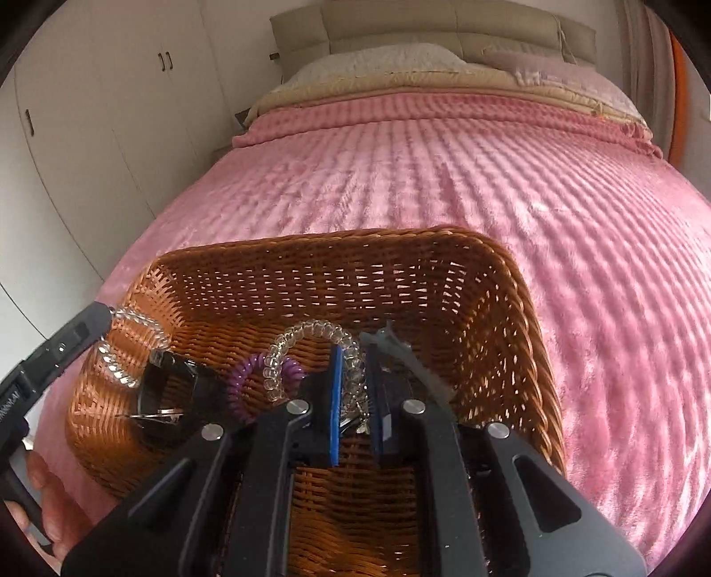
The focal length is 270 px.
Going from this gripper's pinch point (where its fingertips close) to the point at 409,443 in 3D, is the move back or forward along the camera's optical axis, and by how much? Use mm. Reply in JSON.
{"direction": "back", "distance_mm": 59}

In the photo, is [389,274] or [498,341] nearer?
[498,341]

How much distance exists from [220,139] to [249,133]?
3.293 ft

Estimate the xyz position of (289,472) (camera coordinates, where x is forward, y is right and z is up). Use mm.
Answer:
(57, -16, -47)

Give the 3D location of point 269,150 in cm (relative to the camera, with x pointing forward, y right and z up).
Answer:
(57.7, -20.4, 33.2)

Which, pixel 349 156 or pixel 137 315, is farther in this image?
pixel 349 156

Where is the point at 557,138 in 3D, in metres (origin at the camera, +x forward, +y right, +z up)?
(0.454, 0.496, 0.368)

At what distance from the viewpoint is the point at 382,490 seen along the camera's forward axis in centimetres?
11.0

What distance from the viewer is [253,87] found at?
1.313 meters

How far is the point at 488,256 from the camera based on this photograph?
13.4 centimetres

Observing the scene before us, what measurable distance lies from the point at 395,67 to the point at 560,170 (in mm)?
682

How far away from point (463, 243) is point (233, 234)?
0.275 meters

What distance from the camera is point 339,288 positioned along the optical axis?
0.582 feet

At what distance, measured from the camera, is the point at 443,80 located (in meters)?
0.663

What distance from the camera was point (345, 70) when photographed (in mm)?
727

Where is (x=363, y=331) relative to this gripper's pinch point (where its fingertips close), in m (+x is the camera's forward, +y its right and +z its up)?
(0.049, 0.005, 0.009)

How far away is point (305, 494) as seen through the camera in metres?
0.112

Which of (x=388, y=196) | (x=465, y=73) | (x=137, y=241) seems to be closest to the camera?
(x=388, y=196)

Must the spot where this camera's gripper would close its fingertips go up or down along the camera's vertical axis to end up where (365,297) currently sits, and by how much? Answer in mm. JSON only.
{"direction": "up", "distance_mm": 31}

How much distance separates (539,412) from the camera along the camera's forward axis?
0.248 ft

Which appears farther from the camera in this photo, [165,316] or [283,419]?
[165,316]

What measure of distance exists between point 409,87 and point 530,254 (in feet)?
2.598

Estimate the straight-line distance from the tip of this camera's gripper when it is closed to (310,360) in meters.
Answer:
0.052

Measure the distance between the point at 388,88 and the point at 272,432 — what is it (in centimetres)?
95.6

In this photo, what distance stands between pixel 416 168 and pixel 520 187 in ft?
0.497

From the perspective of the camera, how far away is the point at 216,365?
0.580 ft

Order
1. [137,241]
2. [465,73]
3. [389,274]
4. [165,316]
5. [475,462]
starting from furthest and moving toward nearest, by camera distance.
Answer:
[465,73]
[137,241]
[165,316]
[389,274]
[475,462]
